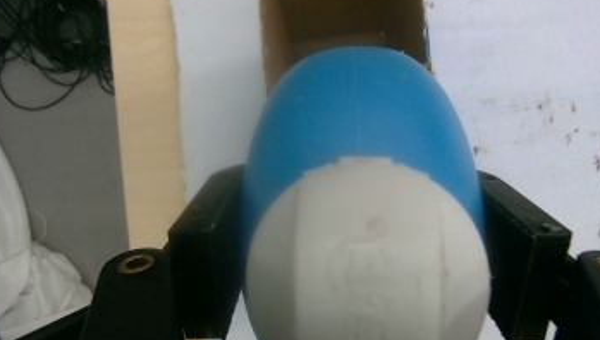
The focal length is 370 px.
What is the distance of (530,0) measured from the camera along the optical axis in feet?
1.213

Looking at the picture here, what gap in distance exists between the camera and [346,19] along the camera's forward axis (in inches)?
13.97

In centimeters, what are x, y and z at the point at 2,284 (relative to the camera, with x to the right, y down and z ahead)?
(-88.2, 34.0, 112.7)

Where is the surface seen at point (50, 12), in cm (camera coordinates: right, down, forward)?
(-77.6, -49.0, 120.2)

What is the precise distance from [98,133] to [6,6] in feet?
1.684

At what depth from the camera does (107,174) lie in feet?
3.890

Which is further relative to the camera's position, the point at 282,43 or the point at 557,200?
the point at 557,200

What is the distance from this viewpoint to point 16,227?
46.02 inches

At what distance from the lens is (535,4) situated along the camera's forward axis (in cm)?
36.9

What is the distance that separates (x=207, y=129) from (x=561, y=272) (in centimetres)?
38.8

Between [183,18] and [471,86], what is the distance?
12.76 inches

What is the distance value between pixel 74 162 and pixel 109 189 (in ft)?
0.479

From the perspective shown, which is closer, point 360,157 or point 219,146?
point 360,157

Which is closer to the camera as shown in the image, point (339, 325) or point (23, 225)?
point (339, 325)

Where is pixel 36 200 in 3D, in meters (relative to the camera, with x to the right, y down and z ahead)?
(-0.836, 0.096, 1.212)

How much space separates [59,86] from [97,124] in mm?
181

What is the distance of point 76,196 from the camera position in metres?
1.195

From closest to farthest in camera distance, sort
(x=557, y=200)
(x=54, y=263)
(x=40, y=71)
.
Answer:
(x=557, y=200)
(x=54, y=263)
(x=40, y=71)

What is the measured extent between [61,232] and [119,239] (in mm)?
193

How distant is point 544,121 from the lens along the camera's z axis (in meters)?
0.362

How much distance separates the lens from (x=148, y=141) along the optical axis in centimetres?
44.3

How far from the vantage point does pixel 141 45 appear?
448 millimetres

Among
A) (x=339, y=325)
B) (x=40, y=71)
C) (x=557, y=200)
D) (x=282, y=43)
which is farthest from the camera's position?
(x=40, y=71)
